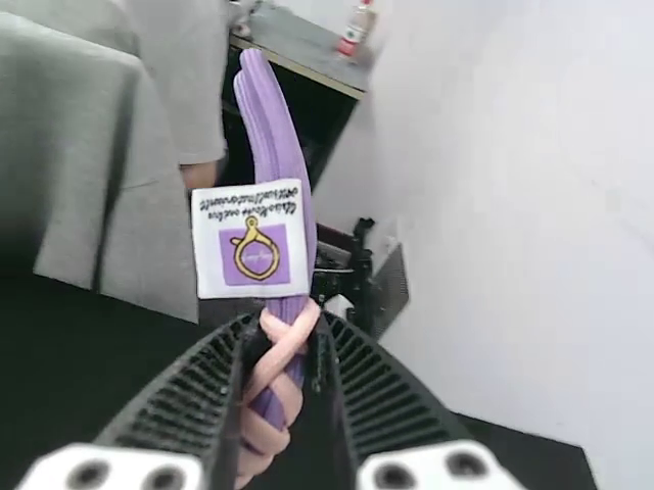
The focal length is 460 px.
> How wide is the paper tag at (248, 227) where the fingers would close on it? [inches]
about 1.2 inches
